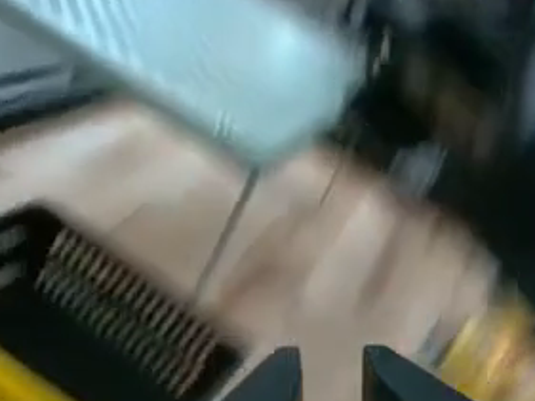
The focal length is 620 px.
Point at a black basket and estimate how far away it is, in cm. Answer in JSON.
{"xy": [35, 284], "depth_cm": 37.4}
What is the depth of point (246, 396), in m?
0.082
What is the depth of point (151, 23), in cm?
39.3
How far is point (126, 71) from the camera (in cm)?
31.3
